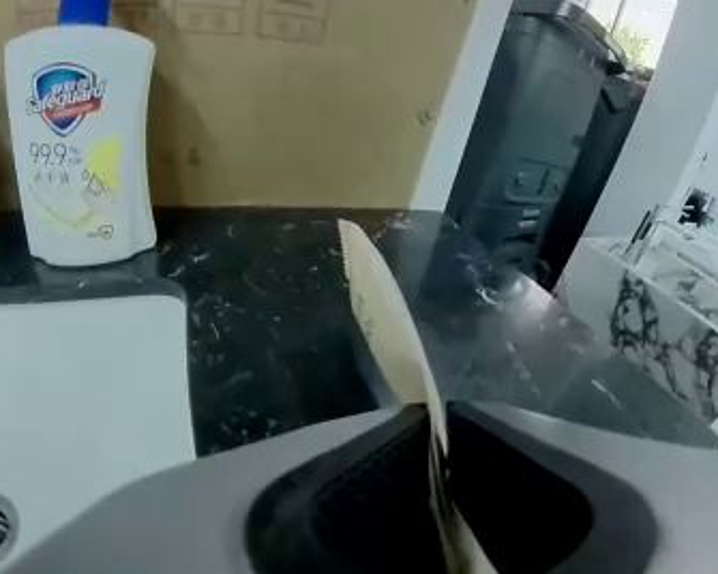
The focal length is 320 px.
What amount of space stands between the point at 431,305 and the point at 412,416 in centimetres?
14.0

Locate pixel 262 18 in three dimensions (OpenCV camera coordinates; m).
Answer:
(-0.077, -0.186, 0.186)

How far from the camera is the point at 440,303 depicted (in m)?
0.24

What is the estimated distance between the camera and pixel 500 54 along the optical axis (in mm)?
632

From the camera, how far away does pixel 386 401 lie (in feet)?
0.53

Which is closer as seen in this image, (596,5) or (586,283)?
(586,283)

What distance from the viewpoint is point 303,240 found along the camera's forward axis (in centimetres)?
27.5

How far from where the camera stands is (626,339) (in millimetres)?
518

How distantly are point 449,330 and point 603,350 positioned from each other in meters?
0.13

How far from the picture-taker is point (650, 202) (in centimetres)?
79.4

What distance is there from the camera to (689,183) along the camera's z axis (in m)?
0.74

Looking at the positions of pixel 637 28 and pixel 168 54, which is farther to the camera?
pixel 637 28

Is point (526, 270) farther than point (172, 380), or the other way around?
point (526, 270)

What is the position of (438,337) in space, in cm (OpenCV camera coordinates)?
(5.1, 3.4, 20.7)

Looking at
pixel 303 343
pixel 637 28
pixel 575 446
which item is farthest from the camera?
pixel 637 28

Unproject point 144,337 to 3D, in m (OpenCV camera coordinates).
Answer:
(-0.120, 0.030, 0.173)

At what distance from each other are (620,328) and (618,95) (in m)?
1.03

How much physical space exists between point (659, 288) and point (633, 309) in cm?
7.0

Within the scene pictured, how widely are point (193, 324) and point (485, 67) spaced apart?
0.62 m

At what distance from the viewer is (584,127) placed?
2.669 feet

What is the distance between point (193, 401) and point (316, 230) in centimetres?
18.5

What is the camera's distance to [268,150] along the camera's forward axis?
0.27 meters

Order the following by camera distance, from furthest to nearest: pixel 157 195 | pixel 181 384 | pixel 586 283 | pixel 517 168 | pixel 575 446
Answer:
pixel 517 168
pixel 586 283
pixel 157 195
pixel 181 384
pixel 575 446
